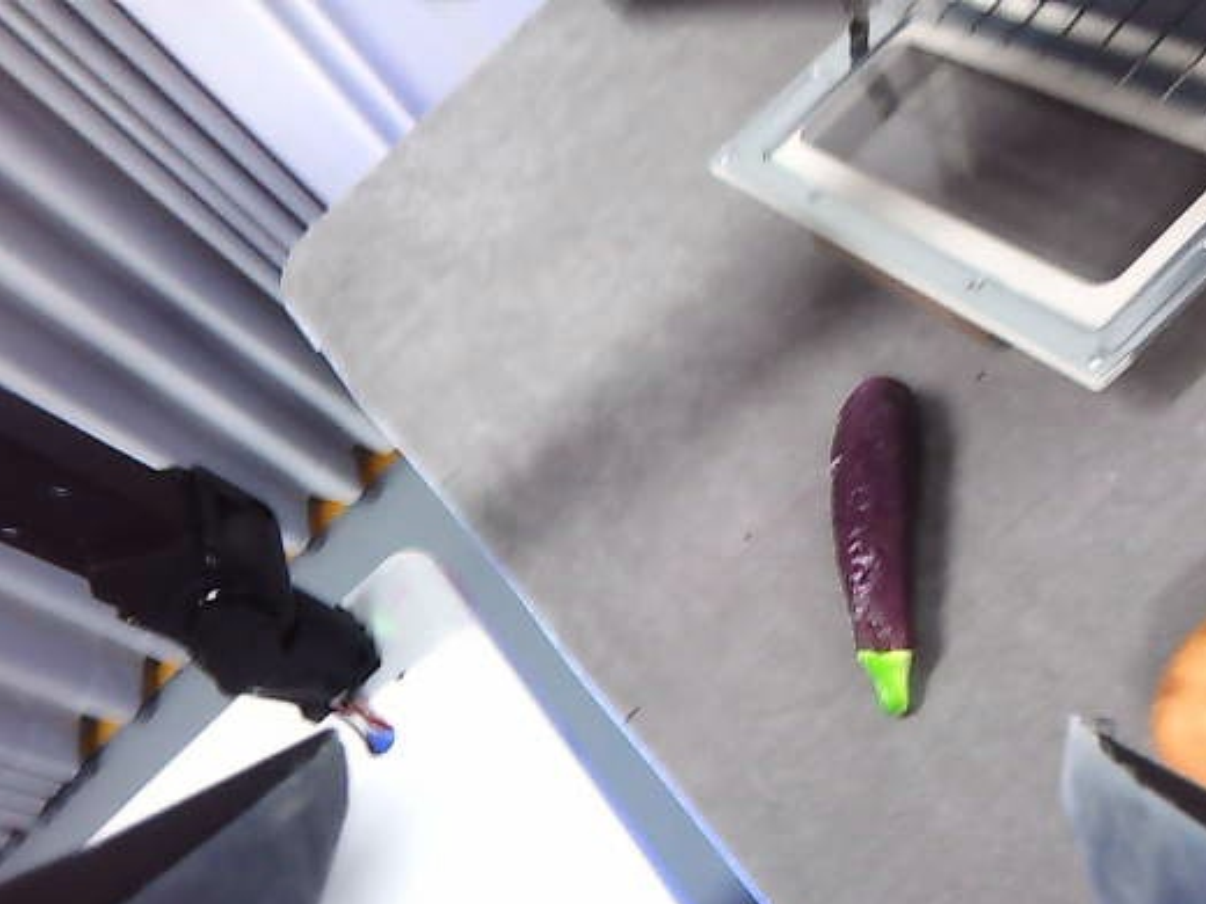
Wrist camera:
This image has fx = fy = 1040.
<question>Does the eggplant span less than 0.7 inches in width? Answer in JSON.</question>
<answer>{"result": false}</answer>
<question>Which horizontal direction must the eggplant itself travel to be centred in the picture? Answer in JSON.</question>
<answer>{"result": "left"}</answer>
